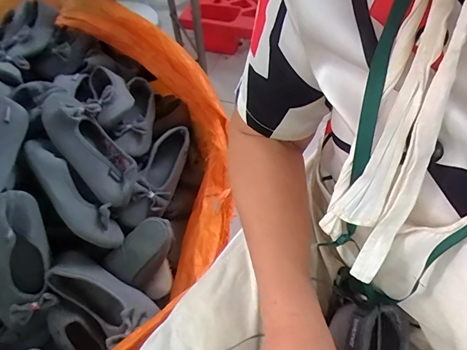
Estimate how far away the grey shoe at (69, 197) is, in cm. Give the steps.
Edge pixels: (23, 146), (119, 246)
Physical span across the line of sight ≈ 24.1 cm
Apparent span = √((119 − 23)² + (246 − 146)²) = 139 px
Focal length ≈ 370 px
Depth = focal length × physical span / apparent span = 370 × 24.1 / 139 = 64.2 cm
